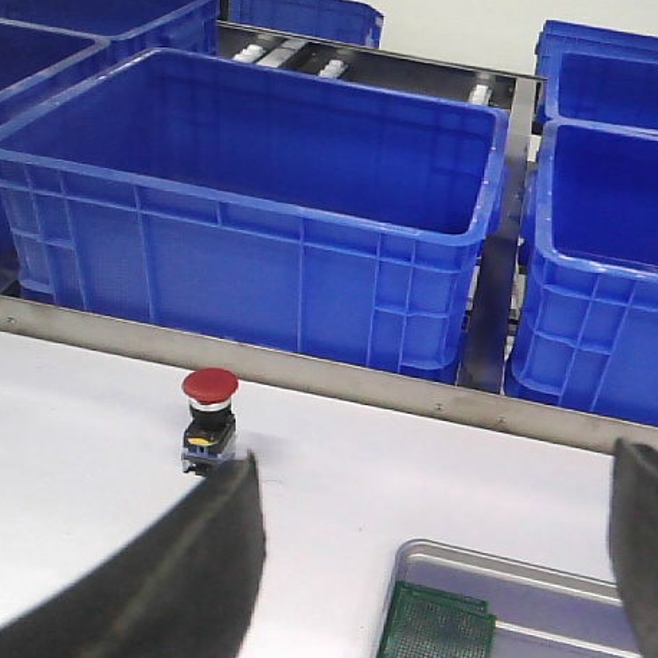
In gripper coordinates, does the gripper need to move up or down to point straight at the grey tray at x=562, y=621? down
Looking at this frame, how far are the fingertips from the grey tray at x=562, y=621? 389 mm
